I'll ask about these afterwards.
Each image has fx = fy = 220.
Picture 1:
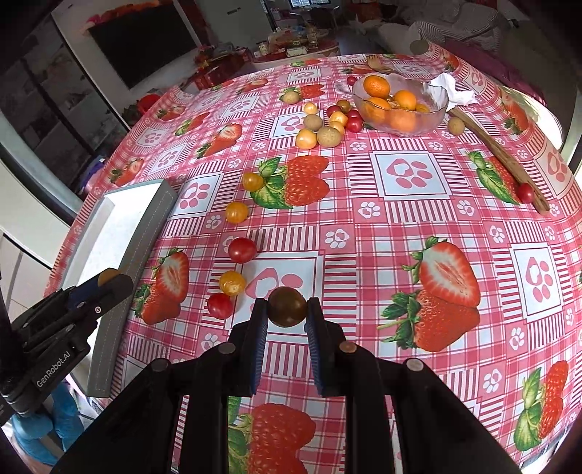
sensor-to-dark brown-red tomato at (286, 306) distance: 10.9 cm
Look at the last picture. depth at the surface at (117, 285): 13.3 cm
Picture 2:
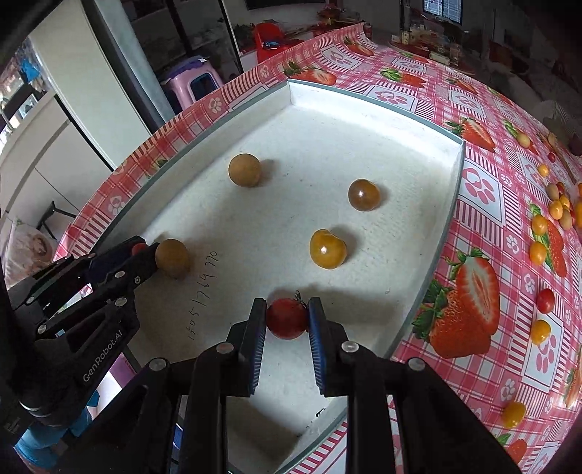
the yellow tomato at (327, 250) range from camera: 12.3 cm
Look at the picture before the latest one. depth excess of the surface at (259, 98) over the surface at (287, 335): 21.8 cm
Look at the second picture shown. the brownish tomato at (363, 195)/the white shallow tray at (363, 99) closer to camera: the brownish tomato
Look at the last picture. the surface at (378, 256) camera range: 13.7 cm
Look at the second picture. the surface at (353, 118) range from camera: 20.1 cm
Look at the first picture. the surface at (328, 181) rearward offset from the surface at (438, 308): 8.3 cm
